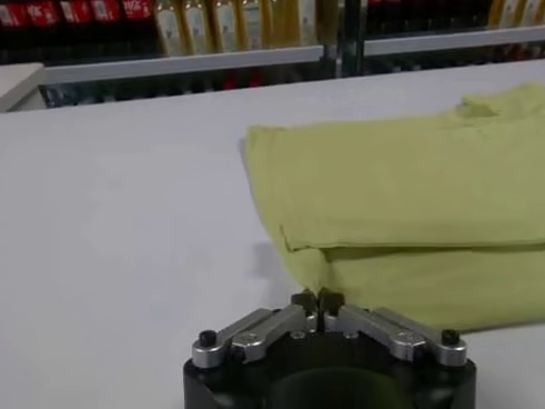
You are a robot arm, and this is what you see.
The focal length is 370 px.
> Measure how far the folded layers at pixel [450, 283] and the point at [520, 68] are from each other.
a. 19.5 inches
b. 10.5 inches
a. 19.5 inches
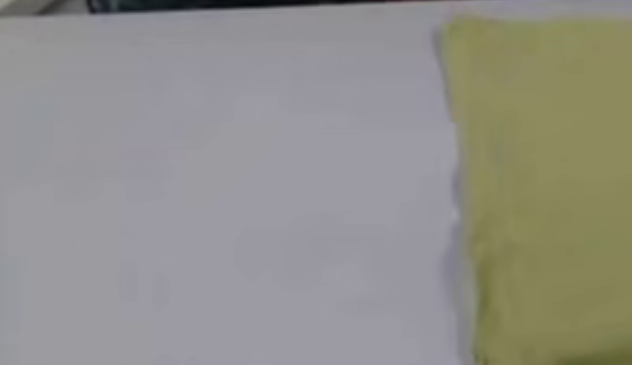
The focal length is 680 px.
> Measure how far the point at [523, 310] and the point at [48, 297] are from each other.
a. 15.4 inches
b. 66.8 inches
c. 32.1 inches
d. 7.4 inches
d. 7.4 inches
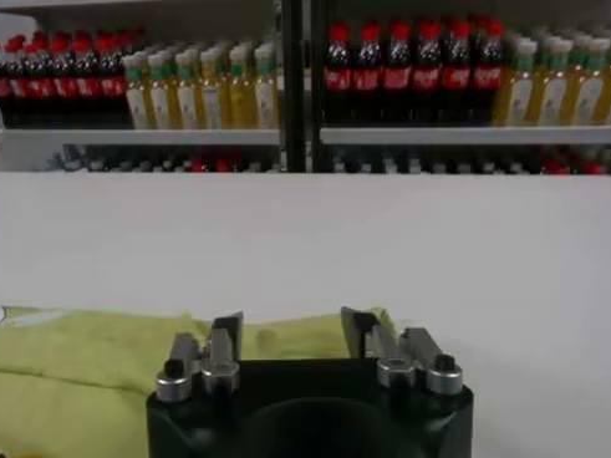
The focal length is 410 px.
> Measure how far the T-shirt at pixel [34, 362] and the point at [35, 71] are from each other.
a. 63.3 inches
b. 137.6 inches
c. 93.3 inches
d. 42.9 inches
d. 42.9 inches
